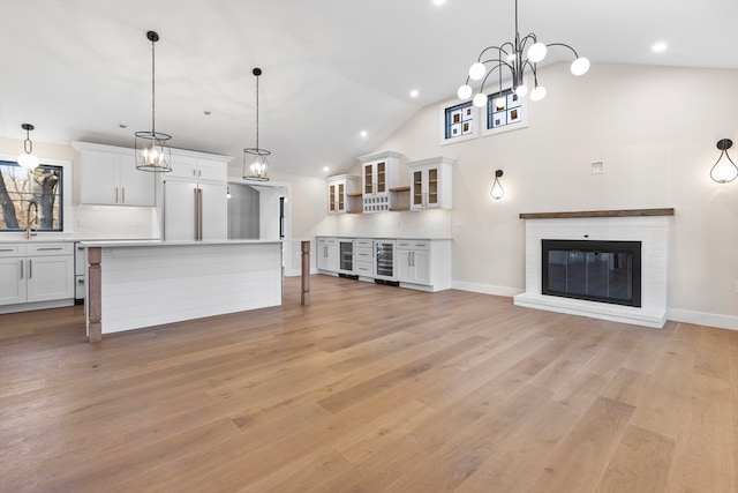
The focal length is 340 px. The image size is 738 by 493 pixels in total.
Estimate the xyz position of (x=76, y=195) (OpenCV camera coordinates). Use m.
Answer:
(-4.55, -0.79, 5.30)

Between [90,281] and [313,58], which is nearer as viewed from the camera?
[90,281]

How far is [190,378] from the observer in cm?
244

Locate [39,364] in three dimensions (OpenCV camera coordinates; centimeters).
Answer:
(-262, 94, 271)

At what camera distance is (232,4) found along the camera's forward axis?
366 centimetres

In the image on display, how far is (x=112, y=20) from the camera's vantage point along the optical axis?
3.65 metres

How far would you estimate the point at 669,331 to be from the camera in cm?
358

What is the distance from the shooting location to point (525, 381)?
7.86ft

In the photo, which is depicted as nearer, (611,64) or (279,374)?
(279,374)

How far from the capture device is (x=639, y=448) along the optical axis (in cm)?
167

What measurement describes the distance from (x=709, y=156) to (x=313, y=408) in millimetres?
4849

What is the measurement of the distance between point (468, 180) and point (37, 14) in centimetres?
585

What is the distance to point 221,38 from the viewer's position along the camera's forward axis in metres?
4.12

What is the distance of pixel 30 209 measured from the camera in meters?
5.01

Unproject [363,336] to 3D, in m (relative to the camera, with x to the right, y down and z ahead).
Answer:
(-0.05, 0.90, 3.41)

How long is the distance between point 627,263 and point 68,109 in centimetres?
761

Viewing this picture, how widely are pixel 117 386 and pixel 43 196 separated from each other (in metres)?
4.58

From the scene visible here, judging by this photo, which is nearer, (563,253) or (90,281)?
(90,281)

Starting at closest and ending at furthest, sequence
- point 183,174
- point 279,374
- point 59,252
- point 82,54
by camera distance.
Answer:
1. point 279,374
2. point 82,54
3. point 59,252
4. point 183,174

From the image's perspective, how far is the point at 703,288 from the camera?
384 cm

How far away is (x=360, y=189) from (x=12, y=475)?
7.13 metres

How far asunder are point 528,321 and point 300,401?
294 cm

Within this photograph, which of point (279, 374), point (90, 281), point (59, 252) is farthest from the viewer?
point (59, 252)
